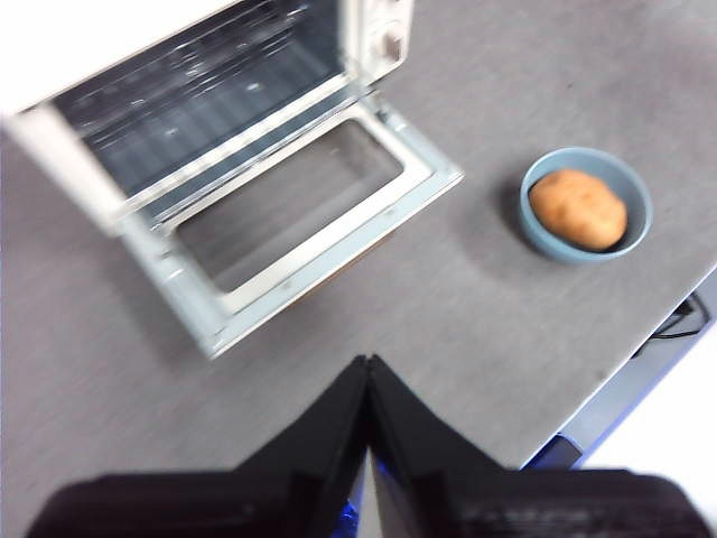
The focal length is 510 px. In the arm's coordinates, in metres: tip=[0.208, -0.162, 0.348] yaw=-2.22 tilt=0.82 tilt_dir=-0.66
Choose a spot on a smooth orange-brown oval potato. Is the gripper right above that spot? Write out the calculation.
Smooth orange-brown oval potato: pixel (574, 202)
Where the gripper would land: (363, 487)
Gap right in the image ~ 0.198 m
Gap up in the image ~ 0.243 m
Image right, in the arm's axes = (cos(yaw), sin(yaw)) = (cos(-2.22), sin(-2.22)) = (-0.605, -0.797)
Image up, in the arm's axes = (-sin(yaw), cos(yaw)) = (0.797, -0.605)
Move = gap right * image right + gap up * image up = 0.198 * (-0.605, -0.797) + 0.243 * (0.797, -0.605) = (0.074, -0.305) m
Target = tip + move = (0.208, -0.162) + (0.074, -0.305) = (0.282, -0.467) m
Length of the move = sqrt(0.074**2 + (-0.305)**2) = 0.314 m
Lined up (within 0.02 m)? 0.314 >= 0.02, so no
